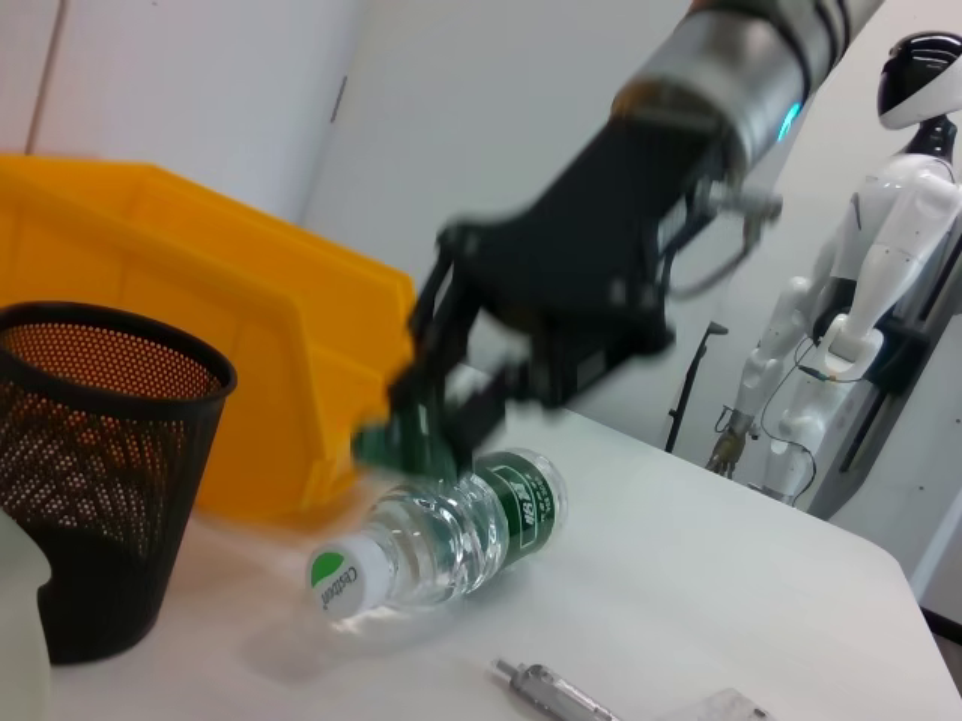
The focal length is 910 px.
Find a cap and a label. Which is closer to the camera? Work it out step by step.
Cap: at (349, 571), depth ≈ 36.5 cm
Label: at (526, 496), depth ≈ 45.5 cm
Compare the depths: 36.5 < 45.5
Closer to the camera: cap
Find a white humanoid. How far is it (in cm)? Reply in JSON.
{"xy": [904, 209], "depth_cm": 174.4}
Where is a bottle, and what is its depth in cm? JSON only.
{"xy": [432, 541], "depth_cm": 39.7}
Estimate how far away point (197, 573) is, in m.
0.395
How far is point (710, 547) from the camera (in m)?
0.631
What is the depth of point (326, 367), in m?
0.533
